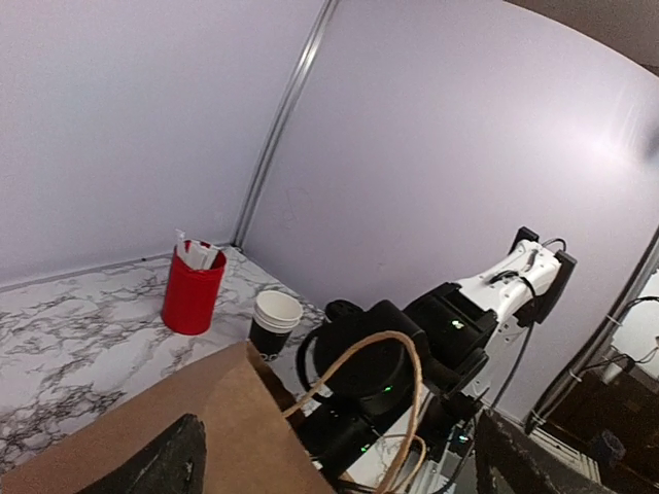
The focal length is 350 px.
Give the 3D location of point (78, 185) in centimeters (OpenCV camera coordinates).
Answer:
(-50.9, -13.4, 55.1)

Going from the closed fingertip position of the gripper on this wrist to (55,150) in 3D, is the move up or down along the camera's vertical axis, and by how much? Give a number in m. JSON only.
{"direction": "up", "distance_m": 0.241}

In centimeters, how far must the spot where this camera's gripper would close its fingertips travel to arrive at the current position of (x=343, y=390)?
10.9

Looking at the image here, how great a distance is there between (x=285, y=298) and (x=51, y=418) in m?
0.458

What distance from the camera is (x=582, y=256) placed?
64.6 cm

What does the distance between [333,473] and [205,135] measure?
779mm

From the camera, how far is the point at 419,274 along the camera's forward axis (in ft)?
2.763

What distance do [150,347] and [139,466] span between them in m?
0.574

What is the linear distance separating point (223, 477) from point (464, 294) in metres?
0.250

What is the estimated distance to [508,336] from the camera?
1.532ft

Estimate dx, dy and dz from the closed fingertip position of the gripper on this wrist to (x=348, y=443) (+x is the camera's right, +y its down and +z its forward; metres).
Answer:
(0.009, 0.092, 0.147)

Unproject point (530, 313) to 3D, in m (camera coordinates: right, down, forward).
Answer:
(0.272, 0.083, 0.430)

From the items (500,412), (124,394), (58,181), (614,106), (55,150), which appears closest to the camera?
(124,394)

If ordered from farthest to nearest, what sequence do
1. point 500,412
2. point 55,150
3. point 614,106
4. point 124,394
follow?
1. point 500,412
2. point 614,106
3. point 55,150
4. point 124,394

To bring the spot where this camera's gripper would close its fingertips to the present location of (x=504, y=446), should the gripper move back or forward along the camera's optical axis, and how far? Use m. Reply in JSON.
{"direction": "back", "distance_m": 0.021}

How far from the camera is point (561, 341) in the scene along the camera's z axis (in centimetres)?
68.6

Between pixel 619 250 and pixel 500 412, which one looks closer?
pixel 619 250

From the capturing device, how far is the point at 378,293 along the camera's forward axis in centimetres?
90.3

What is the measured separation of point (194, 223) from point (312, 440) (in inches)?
31.11

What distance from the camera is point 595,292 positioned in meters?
0.637

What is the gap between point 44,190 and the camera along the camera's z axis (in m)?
0.488

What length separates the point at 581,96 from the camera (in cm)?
59.3

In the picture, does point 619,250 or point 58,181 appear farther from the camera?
point 619,250

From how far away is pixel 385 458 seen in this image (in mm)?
532

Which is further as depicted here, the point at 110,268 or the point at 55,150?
the point at 110,268

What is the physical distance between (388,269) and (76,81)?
0.811 metres

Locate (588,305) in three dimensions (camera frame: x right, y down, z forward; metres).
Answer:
(0.579, 0.118, 0.648)
